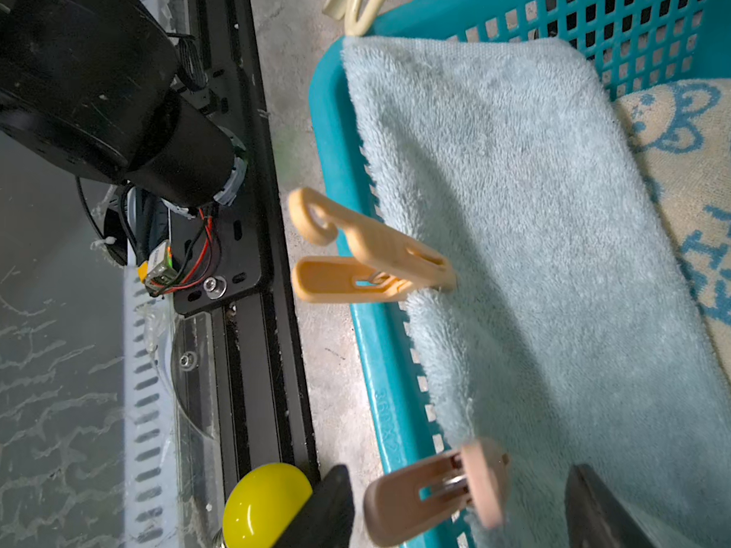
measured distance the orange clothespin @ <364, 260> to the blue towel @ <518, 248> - 0.09 metres.
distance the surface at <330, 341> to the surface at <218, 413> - 0.09 metres.
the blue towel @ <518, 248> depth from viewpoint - 0.16 metres.
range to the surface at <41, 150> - 0.24 metres.
